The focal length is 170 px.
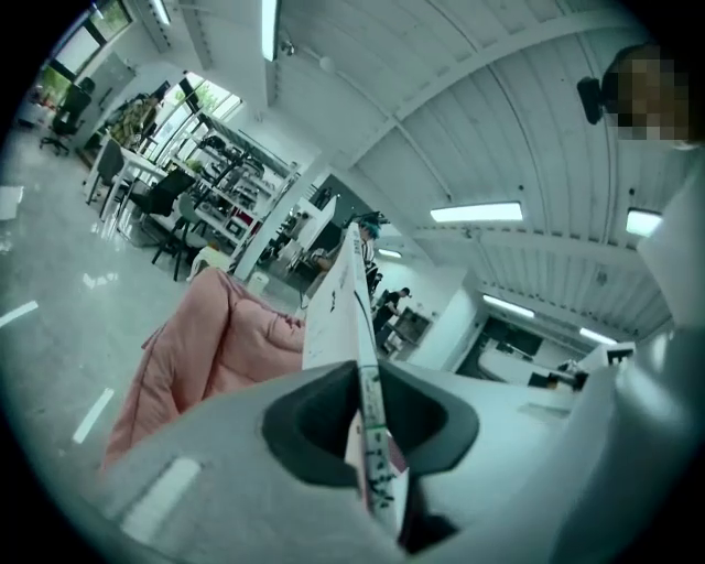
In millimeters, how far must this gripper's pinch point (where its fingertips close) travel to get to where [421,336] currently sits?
3735

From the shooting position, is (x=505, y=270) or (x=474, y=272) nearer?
(x=505, y=270)

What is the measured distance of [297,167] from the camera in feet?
6.50

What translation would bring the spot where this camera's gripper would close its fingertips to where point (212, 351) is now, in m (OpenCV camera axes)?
(-0.389, 0.137, 0.218)

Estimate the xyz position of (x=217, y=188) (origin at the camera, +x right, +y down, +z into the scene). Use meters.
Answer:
(-1.808, -1.156, 1.591)

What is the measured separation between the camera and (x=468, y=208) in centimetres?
155.3

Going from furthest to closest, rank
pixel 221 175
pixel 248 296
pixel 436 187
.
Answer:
pixel 436 187 > pixel 221 175 > pixel 248 296

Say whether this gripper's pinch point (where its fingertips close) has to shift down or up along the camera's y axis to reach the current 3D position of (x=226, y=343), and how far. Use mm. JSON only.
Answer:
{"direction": "down", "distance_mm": 124}

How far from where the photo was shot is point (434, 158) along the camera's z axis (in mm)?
1654

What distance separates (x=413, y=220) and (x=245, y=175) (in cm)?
309.3

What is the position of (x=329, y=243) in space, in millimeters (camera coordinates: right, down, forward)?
(-885, -1073, 4969)

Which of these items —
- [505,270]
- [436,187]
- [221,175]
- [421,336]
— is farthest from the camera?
[421,336]

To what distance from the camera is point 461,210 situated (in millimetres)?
1664

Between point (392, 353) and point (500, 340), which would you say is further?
point (500, 340)

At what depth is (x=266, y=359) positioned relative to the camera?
1.381 ft

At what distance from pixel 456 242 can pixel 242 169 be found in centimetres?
376.1

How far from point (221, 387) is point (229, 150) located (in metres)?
2.85

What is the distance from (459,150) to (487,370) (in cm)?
213.1

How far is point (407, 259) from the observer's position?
4.66 metres

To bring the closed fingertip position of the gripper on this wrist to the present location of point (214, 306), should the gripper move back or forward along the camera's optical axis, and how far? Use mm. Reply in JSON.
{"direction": "forward", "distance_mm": 232}

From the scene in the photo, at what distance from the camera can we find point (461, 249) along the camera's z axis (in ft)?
10.06

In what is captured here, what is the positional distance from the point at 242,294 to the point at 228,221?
219.1 centimetres

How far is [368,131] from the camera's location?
1807mm

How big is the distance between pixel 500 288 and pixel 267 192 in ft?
16.06

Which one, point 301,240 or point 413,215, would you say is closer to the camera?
point 413,215

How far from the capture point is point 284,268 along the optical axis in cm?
384.7

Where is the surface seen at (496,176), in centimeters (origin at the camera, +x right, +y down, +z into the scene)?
(147.3, -110.0, 131.0)
